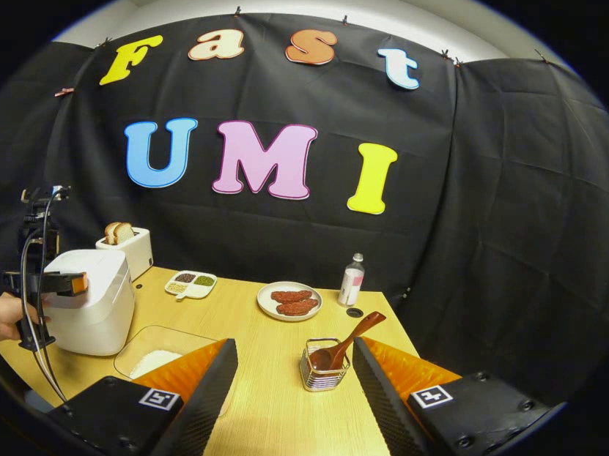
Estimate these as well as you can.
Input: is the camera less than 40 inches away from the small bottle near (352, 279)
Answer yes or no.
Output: Yes
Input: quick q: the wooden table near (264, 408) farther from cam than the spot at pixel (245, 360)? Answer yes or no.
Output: No
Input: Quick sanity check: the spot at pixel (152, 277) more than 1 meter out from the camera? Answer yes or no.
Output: No
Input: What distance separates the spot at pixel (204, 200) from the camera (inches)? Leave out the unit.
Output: 31.4
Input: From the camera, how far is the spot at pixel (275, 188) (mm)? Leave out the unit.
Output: 813
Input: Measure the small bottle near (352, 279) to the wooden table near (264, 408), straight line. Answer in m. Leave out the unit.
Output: 0.459
